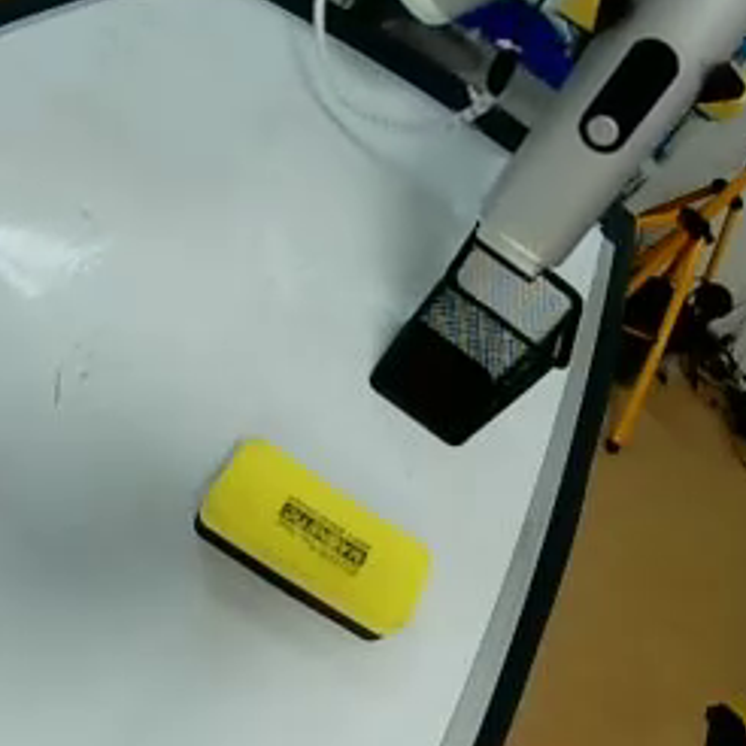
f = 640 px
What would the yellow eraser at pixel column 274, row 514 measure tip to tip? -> 110 mm or so.
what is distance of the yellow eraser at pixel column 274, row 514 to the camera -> The camera is 294 mm from the yellow eraser at pixel column 274, row 514.
